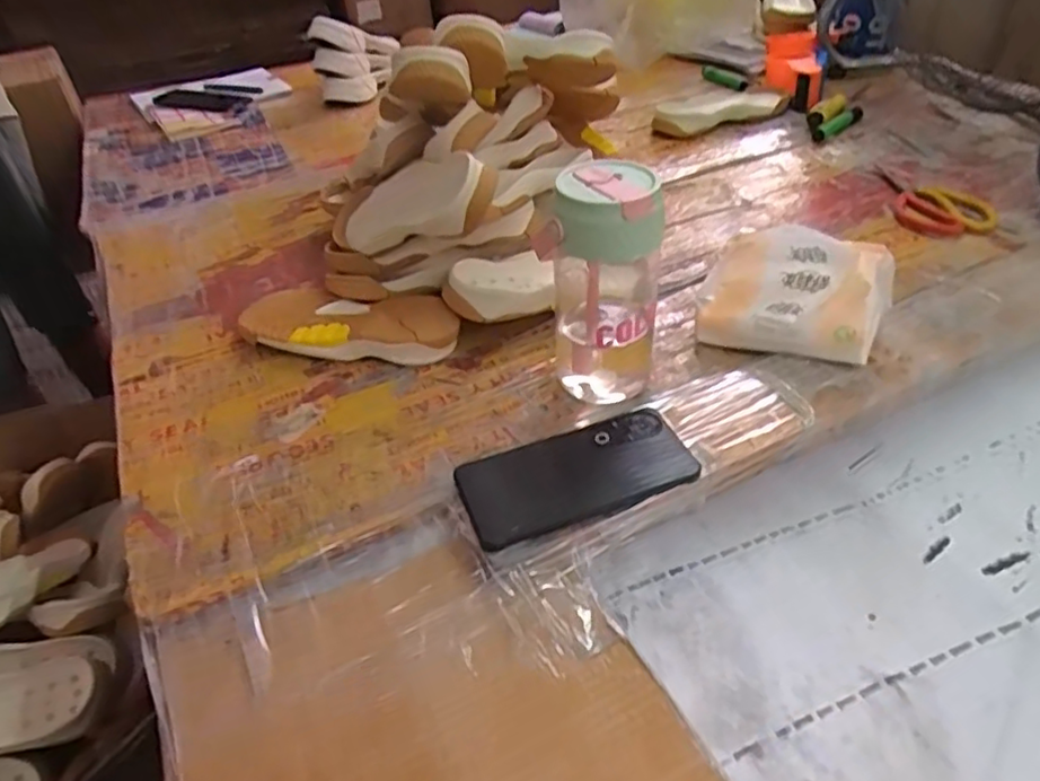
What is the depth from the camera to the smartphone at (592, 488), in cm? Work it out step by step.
Opposite edges: (466, 512), (683, 443)
True span parallel to the image plane ~ 16.7 cm
Apparent span = sqrt((683 - 466)**2 + (512 - 443)**2) = 228 px
Focal length ~ 720 px
Distance = focal length * true span / apparent span = 720 * 16.7 / 228 = 52.7 cm
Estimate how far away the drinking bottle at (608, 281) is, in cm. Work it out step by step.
Opposite edges: (608, 157), (585, 403)
True span parallel to the image plane ~ 19.7 cm
Apparent span = sqrt((608 - 585)**2 + (403 - 157)**2) = 247 px
Distance = focal length * true span / apparent span = 720 * 19.7 / 247 = 57.4 cm
